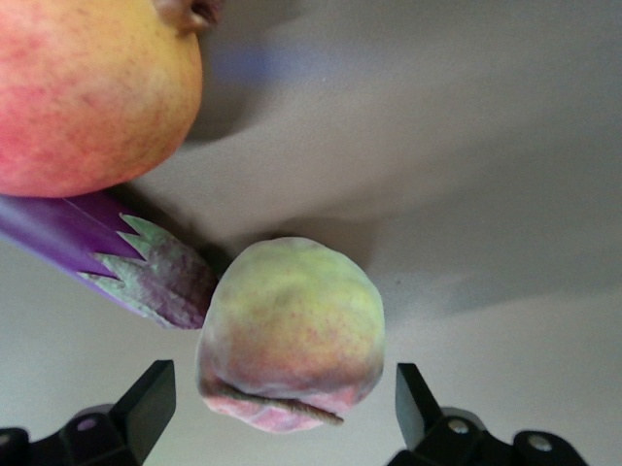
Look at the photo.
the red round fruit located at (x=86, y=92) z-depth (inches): 3.0
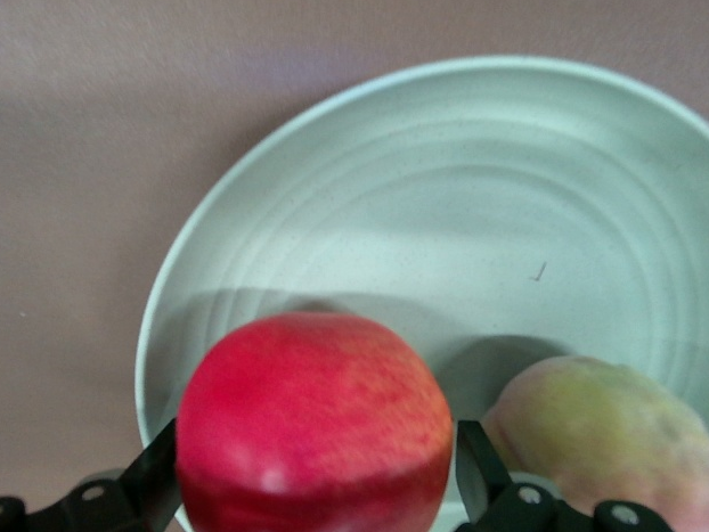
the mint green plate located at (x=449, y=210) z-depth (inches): 6.0
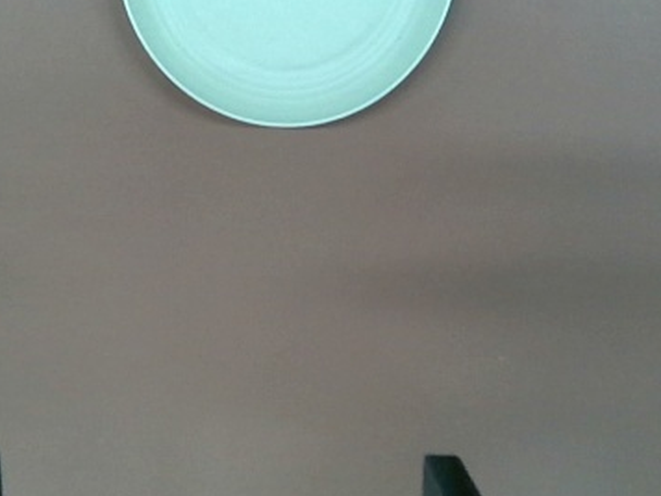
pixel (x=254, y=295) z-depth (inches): 22.4
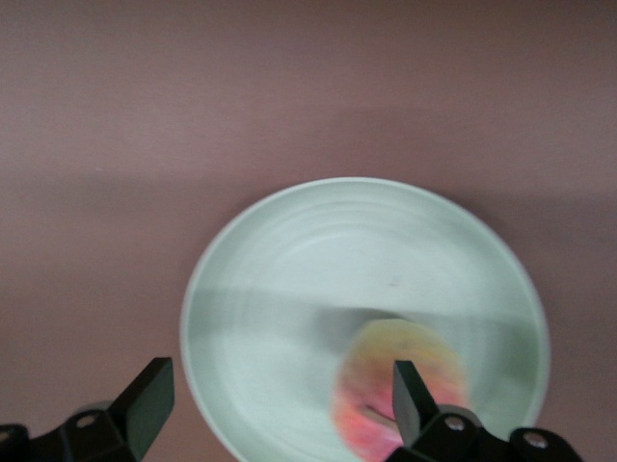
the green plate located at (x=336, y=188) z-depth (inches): 8.8
